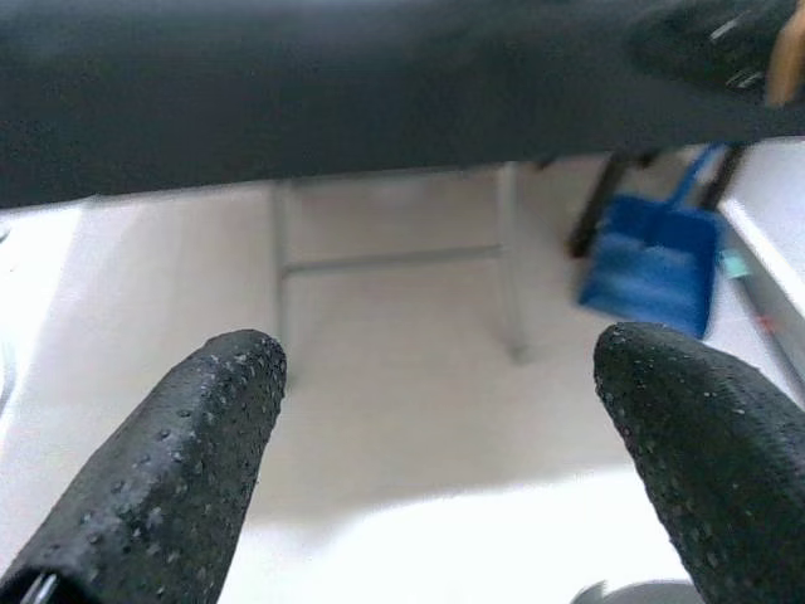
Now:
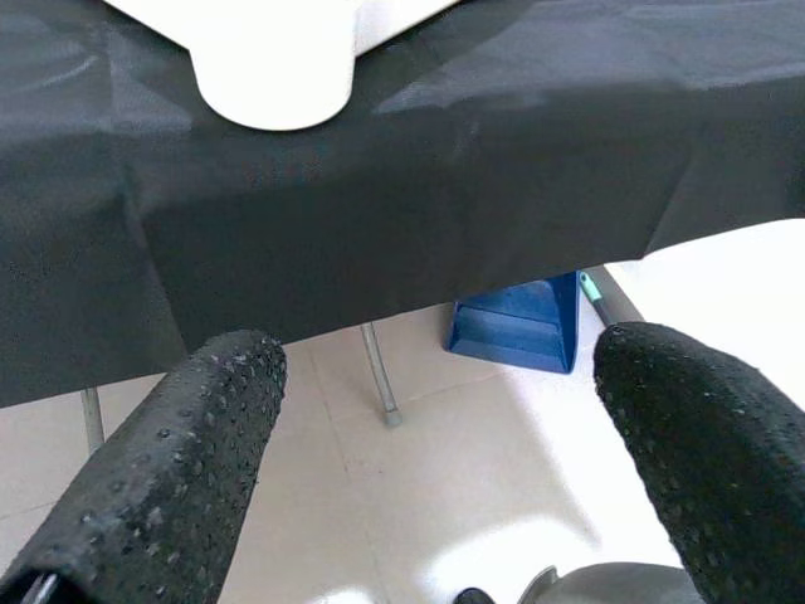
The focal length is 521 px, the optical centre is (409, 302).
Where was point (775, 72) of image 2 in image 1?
out of view
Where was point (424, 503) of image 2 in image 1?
[543, 434]
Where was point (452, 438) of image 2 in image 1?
[575, 383]
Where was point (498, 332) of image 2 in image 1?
[632, 296]
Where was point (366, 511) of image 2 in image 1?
[490, 430]
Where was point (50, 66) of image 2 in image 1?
out of view
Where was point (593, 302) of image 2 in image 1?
[732, 279]
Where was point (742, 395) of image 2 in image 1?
on the gripper
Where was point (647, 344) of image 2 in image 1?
on the gripper
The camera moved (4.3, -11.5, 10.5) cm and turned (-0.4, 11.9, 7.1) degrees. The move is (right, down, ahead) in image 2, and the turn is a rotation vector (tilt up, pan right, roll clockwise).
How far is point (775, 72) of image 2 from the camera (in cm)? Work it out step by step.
Match in image 1: out of view, so can't triangulate
Estimated depth ≈ 29.3 cm
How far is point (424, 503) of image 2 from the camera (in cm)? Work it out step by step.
Match in image 1: (543, 434)
Lens distortion: small
Corrected for the turn = (543, 434) rotated by (0.4, -11.9, -7.1) degrees = (446, 415)
Parallax in y = 415 − 503 = -88 px
Pixels from centre = 415 − 302 = 113 px
Depth = (focal length × move down − pixels from centre × move ahead) ÷ parallax = (521 × (-11.5) − 113 × 10.5) ÷ (-88) = (-5991.5 − 1186.5) ÷ (-88) = -7178 ÷ (-88) = 81.6 cm
